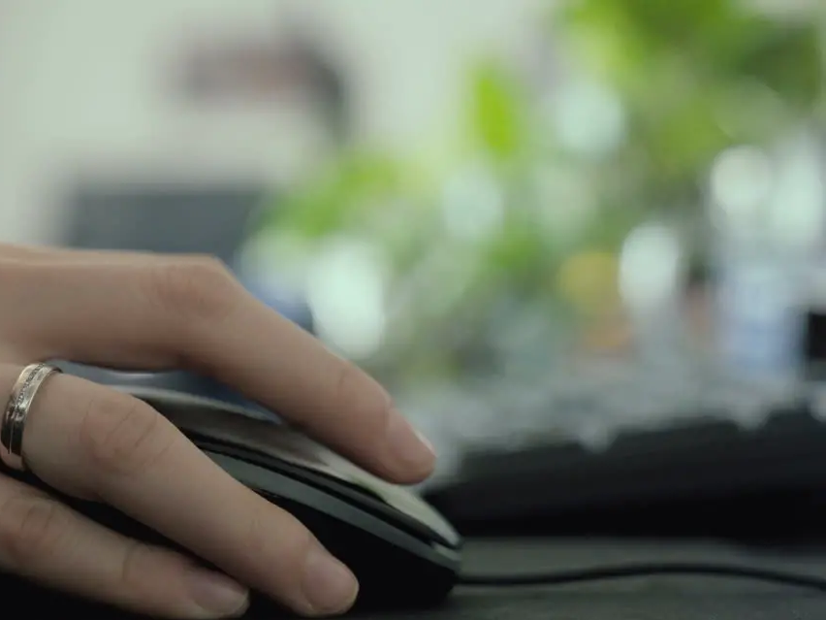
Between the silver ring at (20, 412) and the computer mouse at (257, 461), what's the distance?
It's about 44 millimetres.
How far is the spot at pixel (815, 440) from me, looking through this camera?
Close to 443 millimetres.
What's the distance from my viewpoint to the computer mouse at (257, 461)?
Looks like 347 millimetres.
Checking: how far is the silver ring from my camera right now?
338 millimetres.
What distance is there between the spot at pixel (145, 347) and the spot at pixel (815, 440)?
That's roughly 177 millimetres.
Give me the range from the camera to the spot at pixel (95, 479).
About 337 millimetres.
